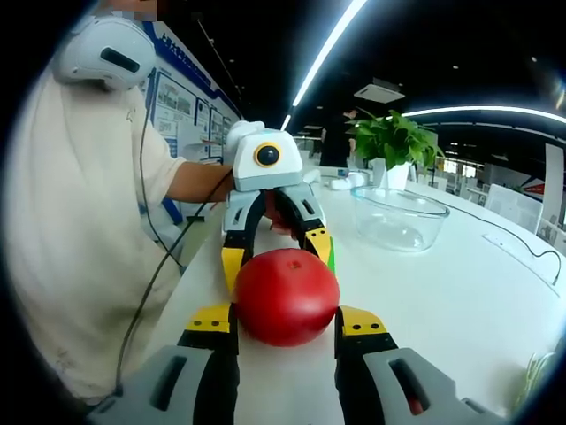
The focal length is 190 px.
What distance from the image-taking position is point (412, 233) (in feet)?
0.668

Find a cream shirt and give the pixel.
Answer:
(84, 220)

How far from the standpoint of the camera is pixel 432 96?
2.578 m

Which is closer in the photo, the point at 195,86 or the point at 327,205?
the point at 327,205

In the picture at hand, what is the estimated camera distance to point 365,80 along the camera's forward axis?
9.724 ft

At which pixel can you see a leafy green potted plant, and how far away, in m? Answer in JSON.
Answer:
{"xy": [394, 144], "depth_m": 0.523}

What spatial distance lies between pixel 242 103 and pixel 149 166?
6.001m

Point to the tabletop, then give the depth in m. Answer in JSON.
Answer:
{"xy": [442, 292], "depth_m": 0.139}

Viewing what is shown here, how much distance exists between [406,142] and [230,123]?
5.337 meters

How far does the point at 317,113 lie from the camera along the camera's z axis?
5309 mm

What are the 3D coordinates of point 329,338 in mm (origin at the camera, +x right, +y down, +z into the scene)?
(25, 84, 109)

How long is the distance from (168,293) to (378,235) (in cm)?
34.6

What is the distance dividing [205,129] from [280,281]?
11.872ft

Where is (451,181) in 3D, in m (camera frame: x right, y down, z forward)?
(4.182, -0.952, 3.565)

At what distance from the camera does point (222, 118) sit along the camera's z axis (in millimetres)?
3872

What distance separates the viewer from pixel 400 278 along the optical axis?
0.565 ft

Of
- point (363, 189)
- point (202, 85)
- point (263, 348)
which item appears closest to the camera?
point (263, 348)

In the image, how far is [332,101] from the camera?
14.705 feet

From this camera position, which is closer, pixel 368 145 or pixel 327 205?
pixel 327 205

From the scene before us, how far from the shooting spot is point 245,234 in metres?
0.167

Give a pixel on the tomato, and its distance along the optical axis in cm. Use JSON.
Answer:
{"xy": [285, 295], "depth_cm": 9.0}
